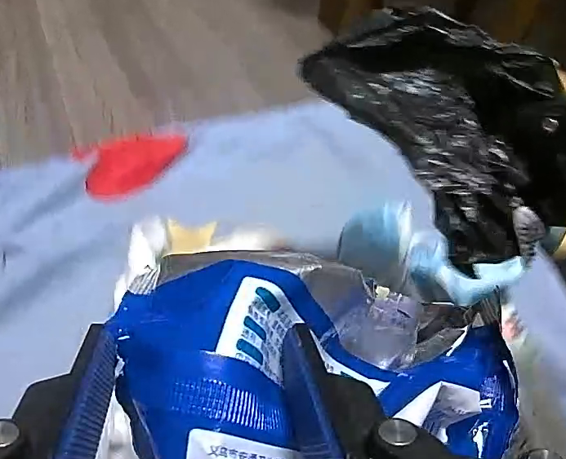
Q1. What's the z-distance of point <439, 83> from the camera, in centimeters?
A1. 18.0

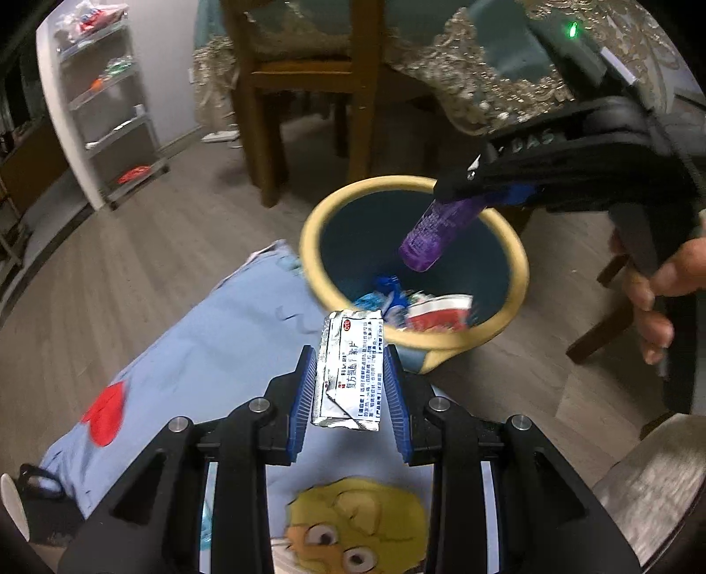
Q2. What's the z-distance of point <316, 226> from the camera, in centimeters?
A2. 30.0

